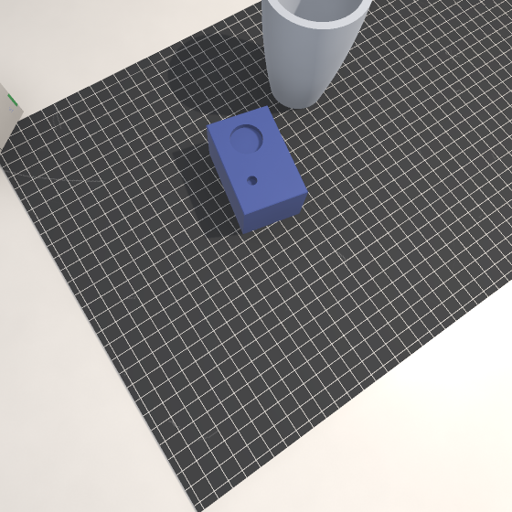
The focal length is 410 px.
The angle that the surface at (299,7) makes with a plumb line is 7°.
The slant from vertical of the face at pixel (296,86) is 10°.
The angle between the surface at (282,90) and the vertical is 11°.
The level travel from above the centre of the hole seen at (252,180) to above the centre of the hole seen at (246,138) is 2.8 cm.
